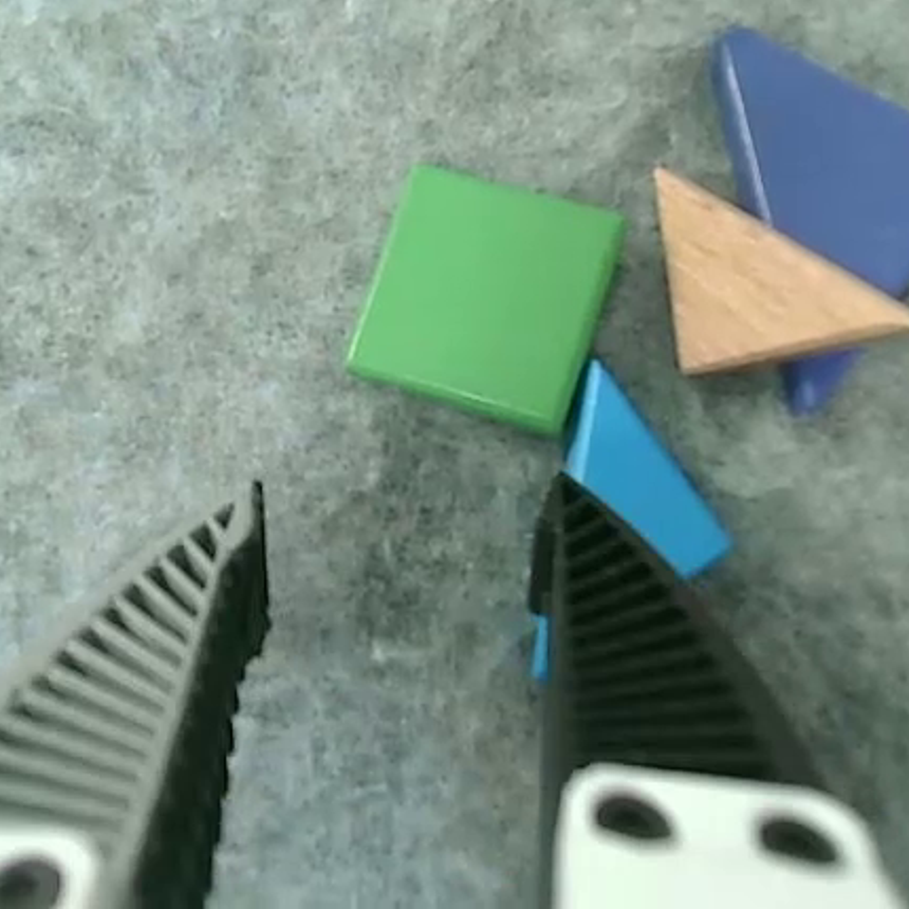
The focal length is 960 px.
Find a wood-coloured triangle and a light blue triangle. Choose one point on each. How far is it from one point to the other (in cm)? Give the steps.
Wood-coloured triangle: at (753, 284), depth ≈ 12.7 cm
Light blue triangle: at (643, 489), depth ≈ 12.7 cm
Offset in the image plane ≈ 3.1 cm
Depth offset = 12.7 − 12.7 = 0.0 cm
Distance = √(offset in the image plane² + depth offset²) = √(3.1² + 0.0²) = 3.1 cm
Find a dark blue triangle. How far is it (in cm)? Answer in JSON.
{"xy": [846, 157], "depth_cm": 13.6}
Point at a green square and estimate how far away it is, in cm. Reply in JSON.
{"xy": [487, 299], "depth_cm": 13.6}
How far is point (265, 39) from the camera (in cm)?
15.6
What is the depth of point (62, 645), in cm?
9.6
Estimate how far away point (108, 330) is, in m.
0.148
